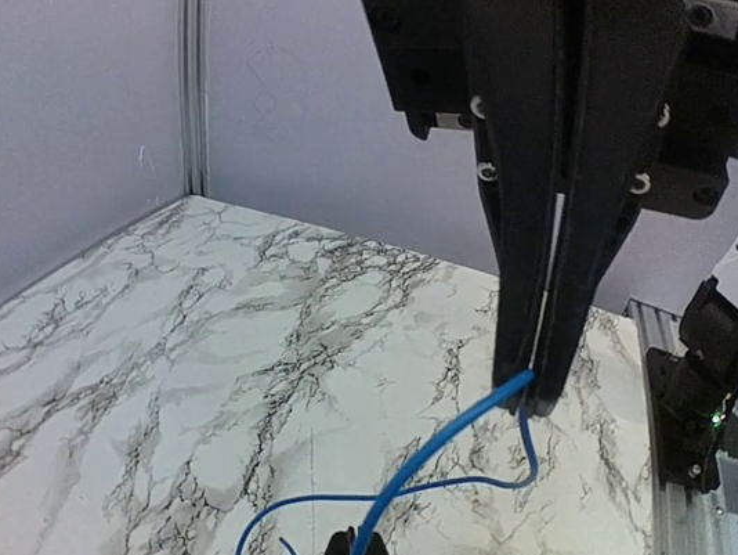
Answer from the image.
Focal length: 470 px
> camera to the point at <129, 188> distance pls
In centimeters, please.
~64.0 centimeters
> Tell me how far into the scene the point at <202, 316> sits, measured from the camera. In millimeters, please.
~464 millimeters
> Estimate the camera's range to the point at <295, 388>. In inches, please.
~15.5 inches
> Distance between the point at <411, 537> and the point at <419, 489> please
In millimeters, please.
~41 millimeters
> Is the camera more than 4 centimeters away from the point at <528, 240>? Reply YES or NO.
YES
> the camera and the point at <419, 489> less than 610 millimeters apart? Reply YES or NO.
YES
